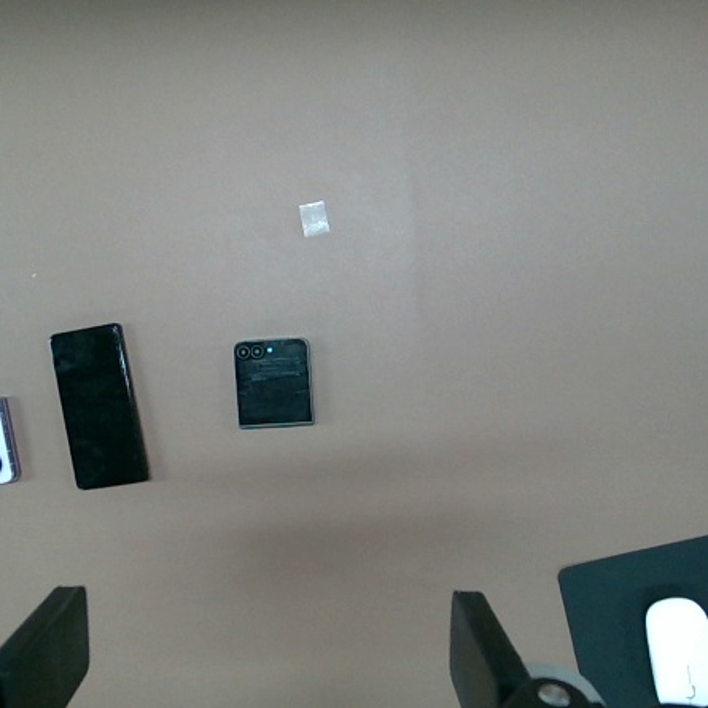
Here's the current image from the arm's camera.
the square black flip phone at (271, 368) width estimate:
6.9 cm
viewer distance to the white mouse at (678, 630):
57.1 cm
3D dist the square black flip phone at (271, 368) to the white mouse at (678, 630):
45.4 cm
